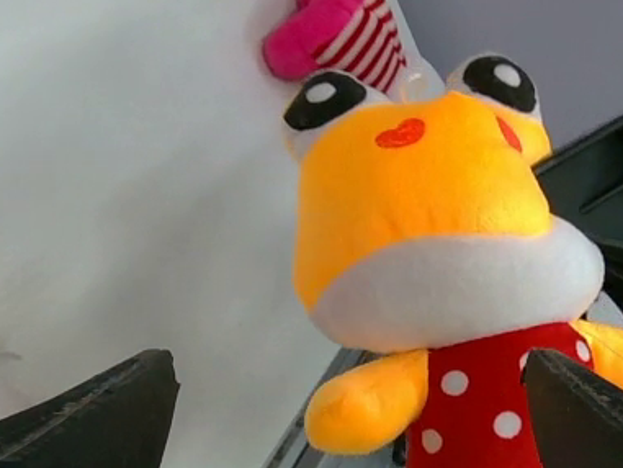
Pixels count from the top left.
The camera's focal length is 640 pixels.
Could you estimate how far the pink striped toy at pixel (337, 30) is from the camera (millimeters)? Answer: 469 millimeters
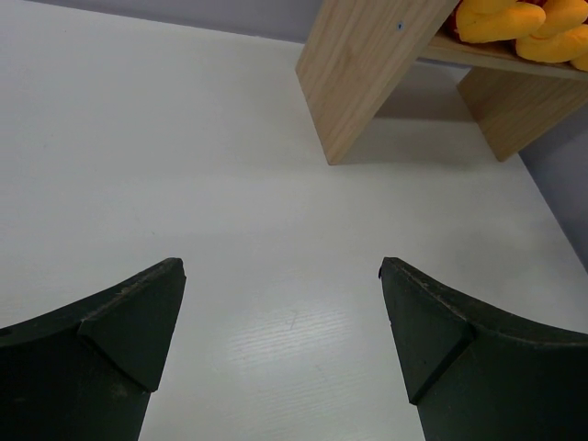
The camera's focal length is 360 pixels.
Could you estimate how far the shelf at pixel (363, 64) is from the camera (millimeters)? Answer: 443 millimeters
